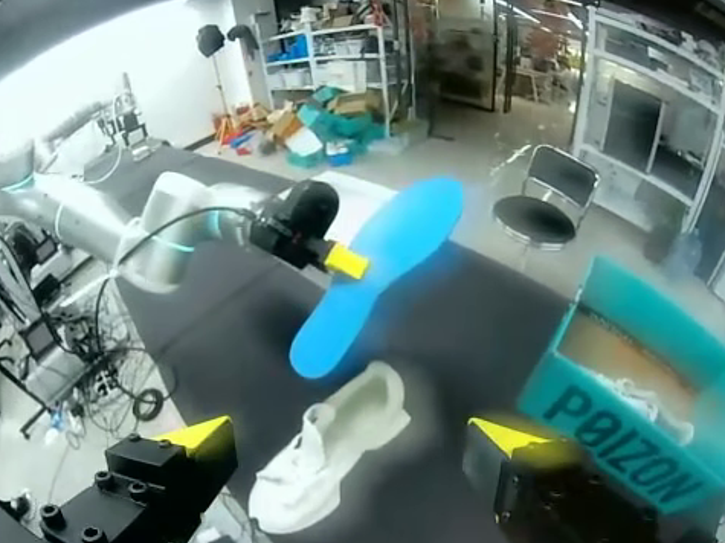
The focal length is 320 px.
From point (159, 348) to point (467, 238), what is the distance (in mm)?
1889

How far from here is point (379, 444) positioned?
426 millimetres

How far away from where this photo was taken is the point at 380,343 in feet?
1.875

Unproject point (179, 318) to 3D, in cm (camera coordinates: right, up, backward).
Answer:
(-42.7, -9.9, -66.1)

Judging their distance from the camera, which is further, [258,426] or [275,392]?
[275,392]

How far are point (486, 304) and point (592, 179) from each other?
0.938 metres

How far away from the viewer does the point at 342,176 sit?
88.1 centimetres

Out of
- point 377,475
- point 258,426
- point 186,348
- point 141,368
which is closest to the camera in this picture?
point 377,475

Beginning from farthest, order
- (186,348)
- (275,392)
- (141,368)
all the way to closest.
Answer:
1. (141,368)
2. (186,348)
3. (275,392)

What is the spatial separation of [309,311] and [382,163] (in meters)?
2.659

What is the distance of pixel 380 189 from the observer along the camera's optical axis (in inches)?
31.50

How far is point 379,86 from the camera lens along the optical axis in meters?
3.149

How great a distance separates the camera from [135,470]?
0.055 meters

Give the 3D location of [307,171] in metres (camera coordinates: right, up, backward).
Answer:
(-0.532, 0.991, -3.045)

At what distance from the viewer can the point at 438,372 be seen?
1.693 ft

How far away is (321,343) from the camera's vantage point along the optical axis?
32.4cm

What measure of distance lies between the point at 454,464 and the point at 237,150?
431.2 cm

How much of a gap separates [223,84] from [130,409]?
4.575 metres

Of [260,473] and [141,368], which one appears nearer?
[260,473]

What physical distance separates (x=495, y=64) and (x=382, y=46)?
2454 mm

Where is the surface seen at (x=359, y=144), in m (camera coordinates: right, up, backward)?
(-0.028, 1.352, -3.233)

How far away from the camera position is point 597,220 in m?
2.123

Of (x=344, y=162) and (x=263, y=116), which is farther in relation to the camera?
(x=263, y=116)
